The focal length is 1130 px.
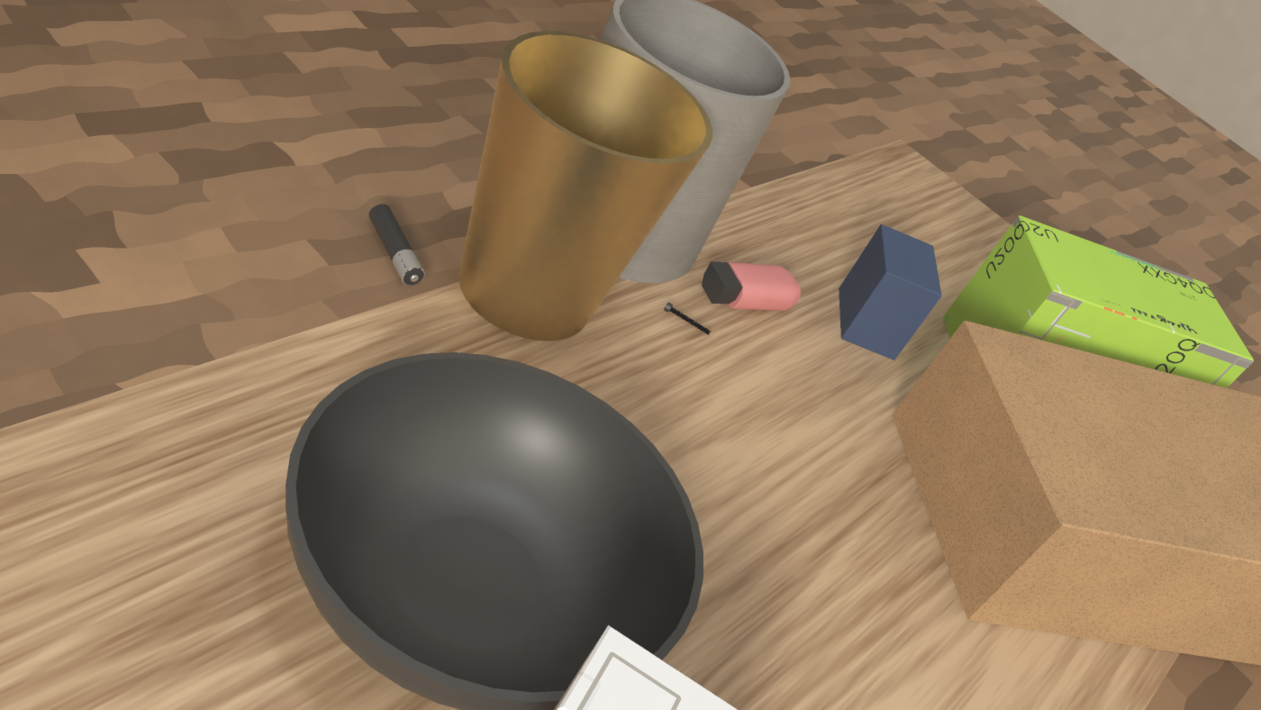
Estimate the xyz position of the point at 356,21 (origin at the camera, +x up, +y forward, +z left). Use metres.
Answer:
(0.190, 0.644, 0.156)

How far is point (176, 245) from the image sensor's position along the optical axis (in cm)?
46.0

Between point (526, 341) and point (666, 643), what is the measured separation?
7.31 inches

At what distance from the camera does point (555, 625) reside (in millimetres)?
390

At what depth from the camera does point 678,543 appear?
394 millimetres

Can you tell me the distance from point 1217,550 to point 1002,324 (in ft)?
0.542

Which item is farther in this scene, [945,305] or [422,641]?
[945,305]

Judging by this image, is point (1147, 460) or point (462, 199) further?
point (462, 199)

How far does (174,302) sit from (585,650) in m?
0.209

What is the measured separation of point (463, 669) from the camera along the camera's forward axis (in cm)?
36.4

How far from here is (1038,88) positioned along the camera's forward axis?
1.013 meters

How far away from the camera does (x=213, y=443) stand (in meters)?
0.397

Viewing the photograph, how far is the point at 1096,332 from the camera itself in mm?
575

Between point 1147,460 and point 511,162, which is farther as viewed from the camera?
point 1147,460

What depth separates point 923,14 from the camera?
104.1cm

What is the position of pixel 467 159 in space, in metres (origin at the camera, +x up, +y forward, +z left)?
(0.101, 0.585, 0.084)

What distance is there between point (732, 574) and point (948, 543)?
114mm
